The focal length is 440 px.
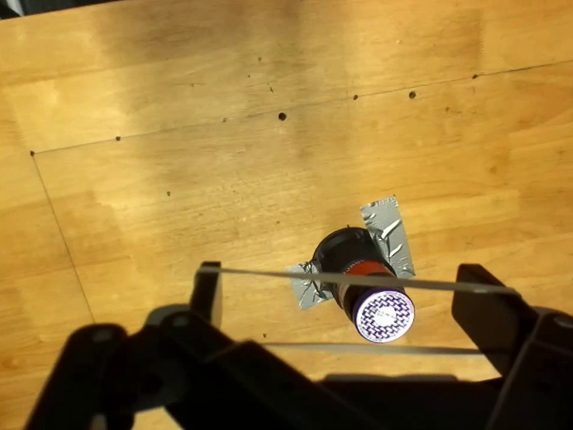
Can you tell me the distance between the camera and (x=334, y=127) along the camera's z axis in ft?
1.775

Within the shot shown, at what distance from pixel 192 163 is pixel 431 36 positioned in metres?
0.317

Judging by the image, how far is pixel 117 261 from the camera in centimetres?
56.2

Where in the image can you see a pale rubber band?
(359, 279)

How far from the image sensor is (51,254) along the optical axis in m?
0.548

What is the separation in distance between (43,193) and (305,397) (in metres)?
0.536

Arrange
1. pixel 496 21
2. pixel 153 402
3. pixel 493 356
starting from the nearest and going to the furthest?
pixel 153 402 < pixel 493 356 < pixel 496 21

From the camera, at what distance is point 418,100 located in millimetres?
544

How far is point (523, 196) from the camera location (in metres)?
0.608

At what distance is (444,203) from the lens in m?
0.595

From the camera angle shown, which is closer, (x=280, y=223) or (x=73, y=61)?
(x=73, y=61)

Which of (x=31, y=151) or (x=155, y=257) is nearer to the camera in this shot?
(x=31, y=151)

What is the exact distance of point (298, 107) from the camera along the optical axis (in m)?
0.528

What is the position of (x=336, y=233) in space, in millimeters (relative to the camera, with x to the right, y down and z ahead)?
(66, 25, 583)

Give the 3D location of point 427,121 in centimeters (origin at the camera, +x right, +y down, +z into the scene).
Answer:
(17.3, -11.5, 55.5)

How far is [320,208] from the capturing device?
57.4 cm

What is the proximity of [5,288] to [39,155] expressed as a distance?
191 millimetres

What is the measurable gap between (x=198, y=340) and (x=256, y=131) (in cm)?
44.5
